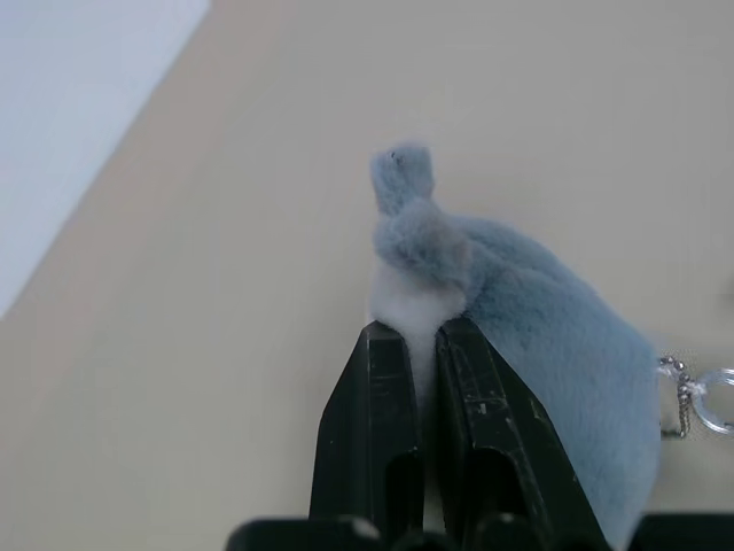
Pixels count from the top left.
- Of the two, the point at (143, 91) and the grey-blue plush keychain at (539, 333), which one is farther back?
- The point at (143, 91)
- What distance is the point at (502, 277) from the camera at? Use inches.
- 3.8in
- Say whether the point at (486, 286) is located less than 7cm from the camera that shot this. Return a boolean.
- False
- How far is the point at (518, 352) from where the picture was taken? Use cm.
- 9.3cm
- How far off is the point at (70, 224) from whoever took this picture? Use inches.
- 16.1in
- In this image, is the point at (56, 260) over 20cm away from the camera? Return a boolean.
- True
